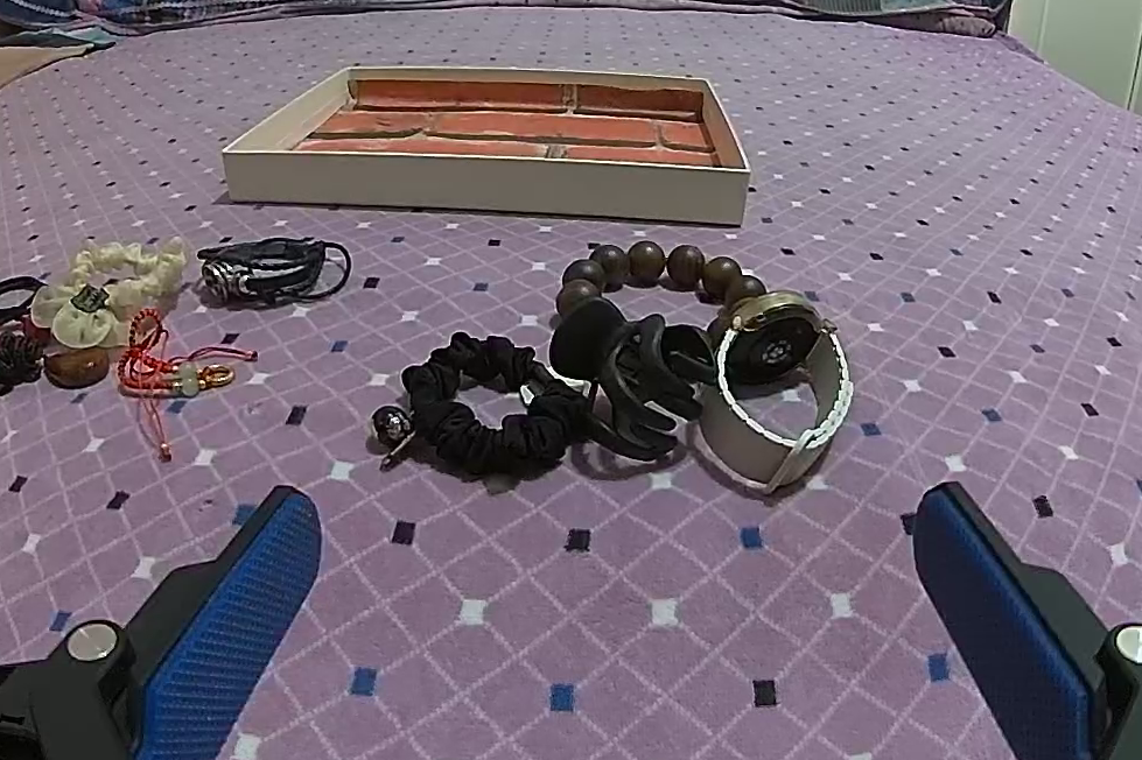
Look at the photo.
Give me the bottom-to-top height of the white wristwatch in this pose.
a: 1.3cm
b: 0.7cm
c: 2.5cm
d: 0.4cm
c
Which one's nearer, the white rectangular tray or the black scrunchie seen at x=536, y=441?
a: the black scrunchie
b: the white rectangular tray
a
